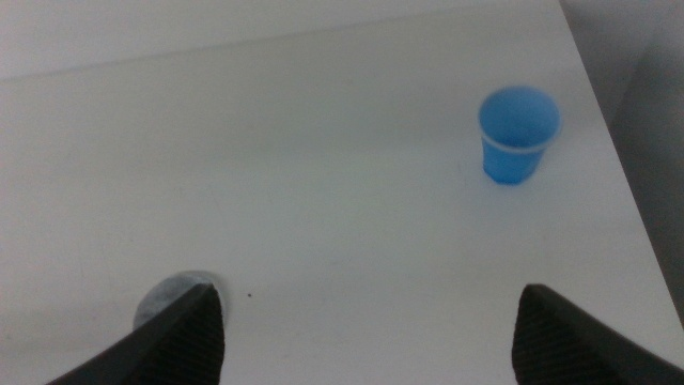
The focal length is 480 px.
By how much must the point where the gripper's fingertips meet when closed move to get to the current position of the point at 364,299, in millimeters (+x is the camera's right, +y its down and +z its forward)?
(20, 63, 317)

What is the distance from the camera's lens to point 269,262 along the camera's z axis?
18.58 inches

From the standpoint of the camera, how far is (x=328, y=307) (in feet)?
1.439

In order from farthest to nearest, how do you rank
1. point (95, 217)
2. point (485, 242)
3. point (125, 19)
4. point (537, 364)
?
point (125, 19), point (95, 217), point (485, 242), point (537, 364)

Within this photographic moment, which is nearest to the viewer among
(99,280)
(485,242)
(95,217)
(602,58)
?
(485,242)

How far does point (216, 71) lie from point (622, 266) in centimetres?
50.9

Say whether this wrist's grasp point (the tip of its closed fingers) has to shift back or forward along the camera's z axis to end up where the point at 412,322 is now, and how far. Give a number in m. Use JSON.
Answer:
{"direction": "forward", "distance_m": 0.300}

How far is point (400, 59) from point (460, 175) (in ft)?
0.587

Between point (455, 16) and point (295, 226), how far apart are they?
33.7 centimetres

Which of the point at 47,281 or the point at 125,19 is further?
the point at 125,19

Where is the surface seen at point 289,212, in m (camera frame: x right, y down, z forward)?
(-0.047, 0.018, 0.498)

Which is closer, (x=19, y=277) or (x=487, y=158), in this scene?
(x=487, y=158)

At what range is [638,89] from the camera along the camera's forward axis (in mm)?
690

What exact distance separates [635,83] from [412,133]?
1.314 feet

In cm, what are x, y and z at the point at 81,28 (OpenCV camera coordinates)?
(-32.3, -21.2, 61.9)

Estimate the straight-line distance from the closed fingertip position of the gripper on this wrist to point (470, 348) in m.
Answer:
0.315

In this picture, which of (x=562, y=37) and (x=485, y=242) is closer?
(x=485, y=242)

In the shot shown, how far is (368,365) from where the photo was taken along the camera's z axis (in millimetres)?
407

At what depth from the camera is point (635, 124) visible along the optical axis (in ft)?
2.338

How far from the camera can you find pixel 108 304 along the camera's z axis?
1.572 feet

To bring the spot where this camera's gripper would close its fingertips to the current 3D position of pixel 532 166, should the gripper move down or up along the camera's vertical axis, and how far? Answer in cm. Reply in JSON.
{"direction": "up", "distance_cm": 5.8}

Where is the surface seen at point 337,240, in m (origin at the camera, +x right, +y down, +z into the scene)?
(0.002, 0.044, 0.472)

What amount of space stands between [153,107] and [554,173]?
48.0 centimetres

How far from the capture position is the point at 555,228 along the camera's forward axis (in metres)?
0.440

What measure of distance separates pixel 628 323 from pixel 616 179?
0.449 ft

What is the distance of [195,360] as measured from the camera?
0.331ft

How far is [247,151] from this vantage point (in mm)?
552
